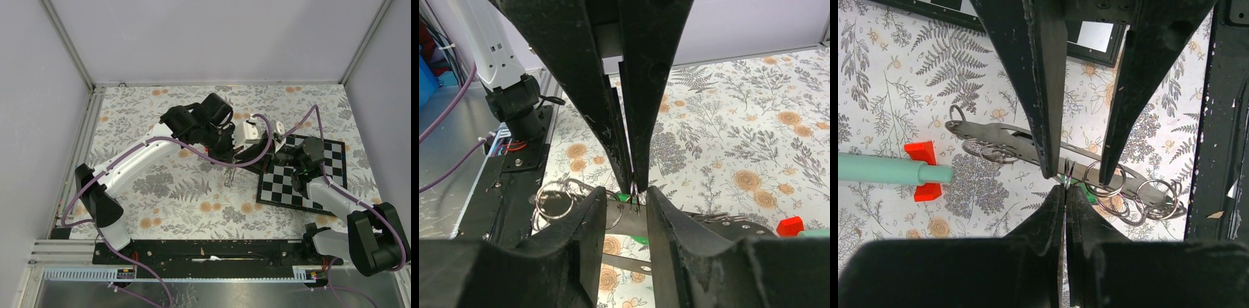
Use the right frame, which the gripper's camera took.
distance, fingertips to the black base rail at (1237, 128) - 31.9 cm
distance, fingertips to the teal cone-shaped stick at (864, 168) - 31.7 cm
